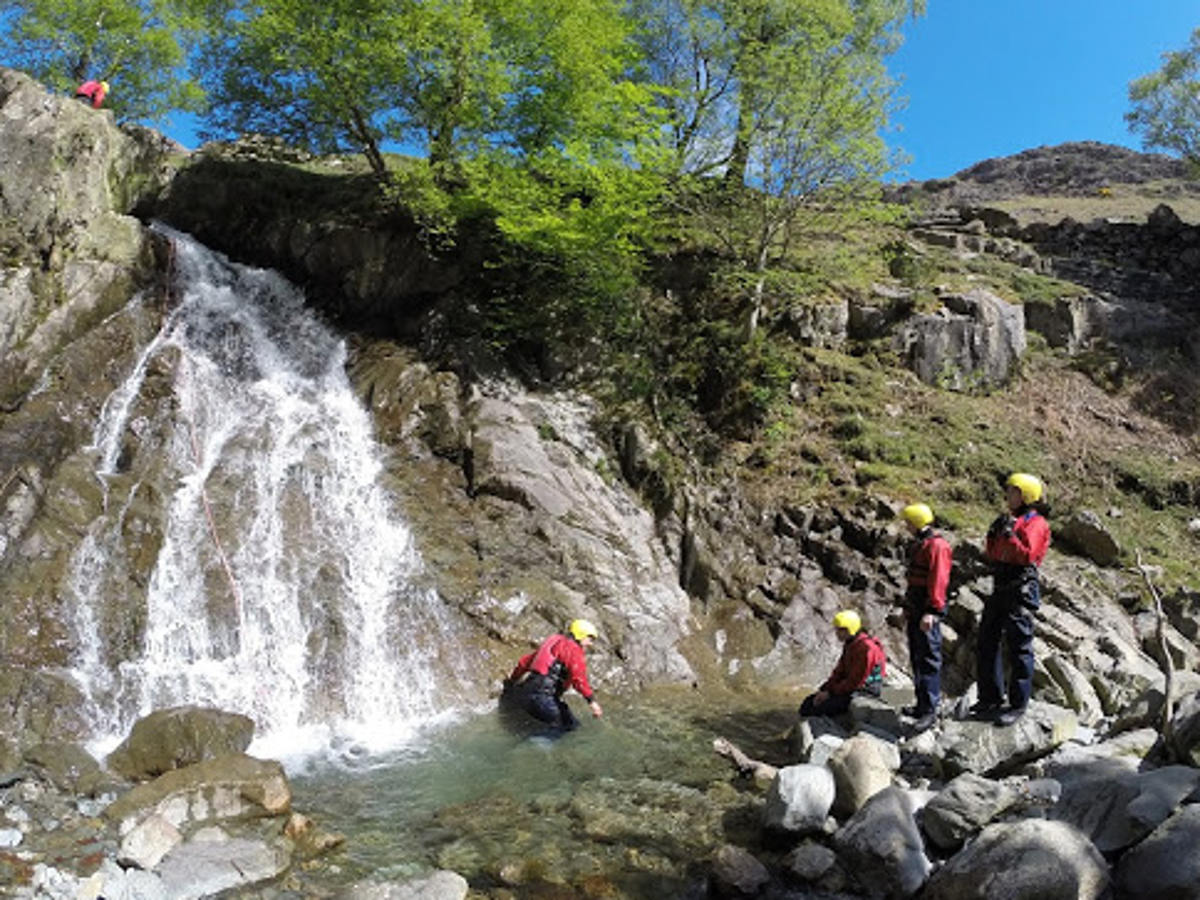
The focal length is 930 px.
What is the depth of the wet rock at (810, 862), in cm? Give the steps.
Opposite edges: (783, 862), (836, 862)
True size ≈ 37.1 cm
Size in pixels = 836 − 783 = 53 px
Depth = focal length × true size ÷ size in pixels = 930 × 37.1 ÷ 53 = 651.0 cm
